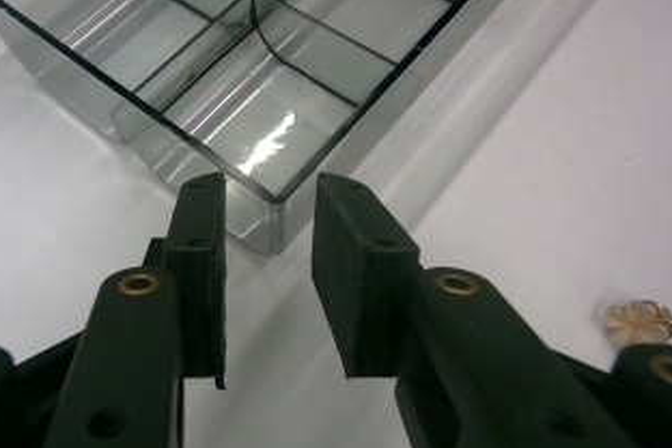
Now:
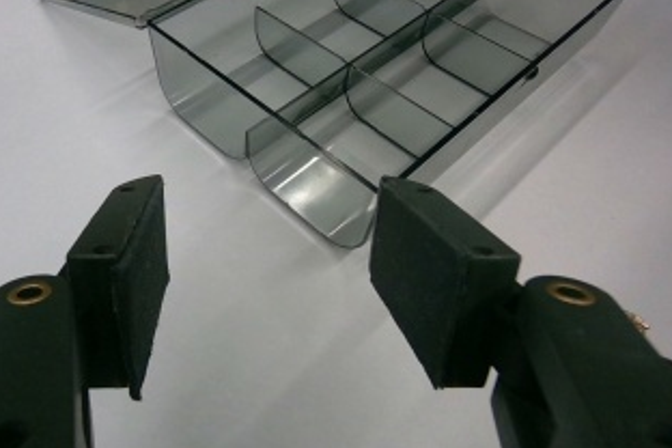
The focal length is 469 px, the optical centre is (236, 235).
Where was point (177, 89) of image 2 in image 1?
[31, 62]
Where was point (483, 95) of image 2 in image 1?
[445, 3]
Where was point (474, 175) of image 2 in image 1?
[439, 119]
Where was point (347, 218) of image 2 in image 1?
[254, 222]
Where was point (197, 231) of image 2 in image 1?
[77, 250]
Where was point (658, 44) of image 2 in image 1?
out of view
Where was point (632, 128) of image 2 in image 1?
[652, 19]
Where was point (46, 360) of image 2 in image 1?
on the gripper
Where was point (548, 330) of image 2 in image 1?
on the gripper
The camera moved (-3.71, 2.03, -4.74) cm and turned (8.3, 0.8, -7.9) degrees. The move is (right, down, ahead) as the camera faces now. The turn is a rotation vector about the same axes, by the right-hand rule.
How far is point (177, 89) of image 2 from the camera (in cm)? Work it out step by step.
Same point in image 1: (31, 62)
Lens distortion: small
Corrected for the turn = (31, 62) rotated by (-8.3, -0.8, 7.9) degrees = (53, 109)
Shift in x = 53 - 177 = -124 px
Pixels from centre = 53 - 236 = -183 px
Depth = (focal length × move right - pixels from centre × move ahead) / shift = (469 × (-3.71) - (-183) × (-4.74)) / (-124) = (-1739.99 - 867.42) / (-124) = -2607.41 / (-124) = 21.0 cm
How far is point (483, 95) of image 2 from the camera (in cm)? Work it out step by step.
Same point in image 1: (445, 3)
Lens distortion: small
Corrected for the turn = (445, 3) rotated by (-8.3, -0.8, 7.9) degrees = (450, 111)
Shift in x = 450 - 483 = -33 px
Pixels from centre = 450 - 236 = 214 px
Depth = (focal length × move right - pixels from centre × move ahead) / shift = (469 × (-3.71) - 214 × (-4.74)) / (-33) = (-1739.99 - (-1014.36)) / (-33) = -725.63 / (-33) = 22.0 cm
